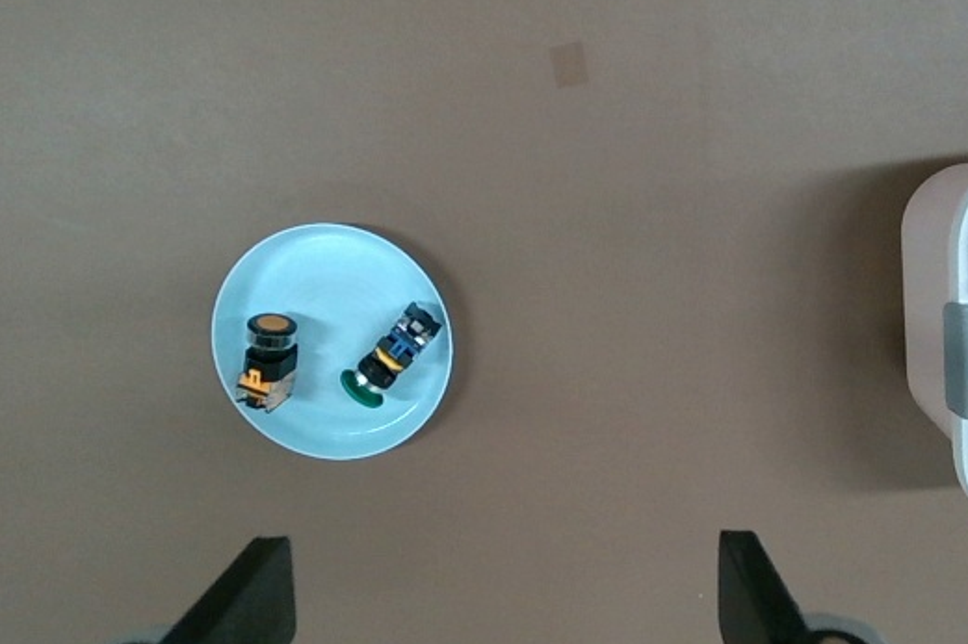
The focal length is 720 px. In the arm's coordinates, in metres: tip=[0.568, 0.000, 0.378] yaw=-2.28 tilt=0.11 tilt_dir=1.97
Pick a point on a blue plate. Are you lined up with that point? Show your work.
Blue plate: at (337, 277)
Going straight down, the gripper lands at: (567, 263)
Offset right in the image ≈ -0.177 m
Offset up in the image ≈ -0.009 m
Image right, in the arm's axes = (cos(yaw), sin(yaw)) = (cos(-2.28), sin(-2.28)) = (-0.651, -0.759)
Image up, in the arm's axes = (-sin(yaw), cos(yaw)) = (0.759, -0.651)
Move = offset right · image right + offset up · image up = -0.177 · (-0.651, -0.759) + (-0.009) · (0.759, -0.651) = (0.108, 0.140) m
New position = tip + move = (0.568, 0.000) + (0.108, 0.140) = (0.676, 0.140) m
Length of the move = √(0.108² + 0.140²) = 0.177 m
Lined up (within 0.02 m)? 0.177 ≥ 0.02, so no
